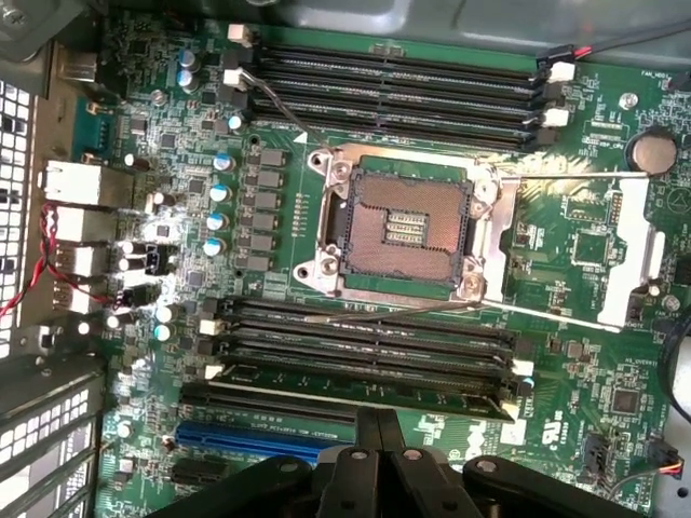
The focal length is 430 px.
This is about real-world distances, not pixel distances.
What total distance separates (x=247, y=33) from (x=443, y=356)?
0.588 feet

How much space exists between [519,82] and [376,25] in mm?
74

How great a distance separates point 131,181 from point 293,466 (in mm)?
174

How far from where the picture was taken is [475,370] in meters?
0.21

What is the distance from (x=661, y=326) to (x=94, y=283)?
281mm

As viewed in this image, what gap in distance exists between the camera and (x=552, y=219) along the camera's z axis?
210 millimetres

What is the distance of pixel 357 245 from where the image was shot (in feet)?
0.69

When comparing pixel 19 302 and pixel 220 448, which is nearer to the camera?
pixel 19 302

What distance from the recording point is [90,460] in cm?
21.7

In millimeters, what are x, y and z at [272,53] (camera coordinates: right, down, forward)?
(-35, -102, 205)

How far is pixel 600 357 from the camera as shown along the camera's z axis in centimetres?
21.1

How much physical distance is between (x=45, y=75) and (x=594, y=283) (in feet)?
0.89

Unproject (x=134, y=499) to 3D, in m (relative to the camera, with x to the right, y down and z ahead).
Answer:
(-0.112, 0.125, 0.223)

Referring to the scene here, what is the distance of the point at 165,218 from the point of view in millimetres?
215

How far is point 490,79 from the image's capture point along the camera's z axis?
8.05 inches

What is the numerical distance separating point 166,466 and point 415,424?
0.434ft

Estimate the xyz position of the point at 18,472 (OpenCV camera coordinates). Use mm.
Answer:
(-130, 83, 168)

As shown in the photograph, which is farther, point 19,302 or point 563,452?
point 563,452

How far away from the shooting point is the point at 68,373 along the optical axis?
20.0 cm

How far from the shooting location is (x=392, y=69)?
0.674 feet

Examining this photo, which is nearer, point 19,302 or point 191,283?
point 19,302
